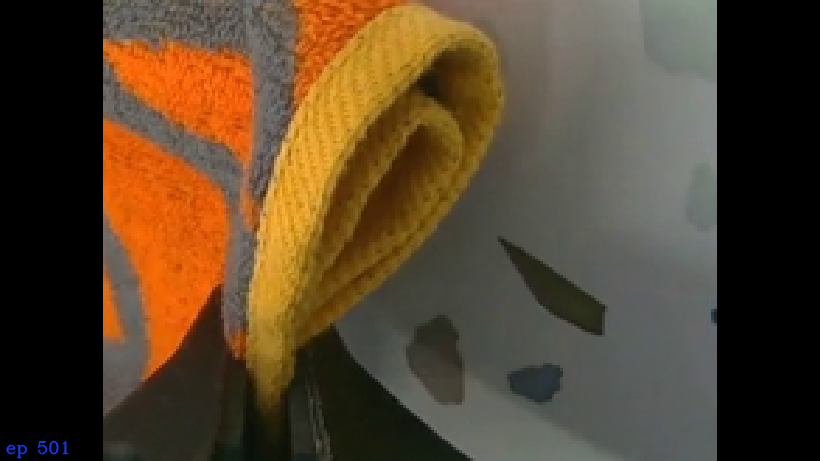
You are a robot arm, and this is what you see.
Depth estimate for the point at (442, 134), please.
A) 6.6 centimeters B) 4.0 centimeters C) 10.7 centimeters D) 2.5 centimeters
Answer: C
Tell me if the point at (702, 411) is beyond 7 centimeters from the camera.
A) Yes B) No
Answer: A
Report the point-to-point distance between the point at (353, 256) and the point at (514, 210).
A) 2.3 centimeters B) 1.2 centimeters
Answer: A
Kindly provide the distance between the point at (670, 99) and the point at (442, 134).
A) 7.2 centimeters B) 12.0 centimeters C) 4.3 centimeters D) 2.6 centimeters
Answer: D
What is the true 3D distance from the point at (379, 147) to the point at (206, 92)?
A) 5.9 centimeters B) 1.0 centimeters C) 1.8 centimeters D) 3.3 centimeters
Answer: D
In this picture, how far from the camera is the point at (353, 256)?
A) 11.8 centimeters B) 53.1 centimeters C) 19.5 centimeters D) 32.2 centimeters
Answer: A
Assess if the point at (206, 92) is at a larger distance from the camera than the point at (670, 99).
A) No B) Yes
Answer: B
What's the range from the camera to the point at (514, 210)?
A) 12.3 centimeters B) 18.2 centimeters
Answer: A
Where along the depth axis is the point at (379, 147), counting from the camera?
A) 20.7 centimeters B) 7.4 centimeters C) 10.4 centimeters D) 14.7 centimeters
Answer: C
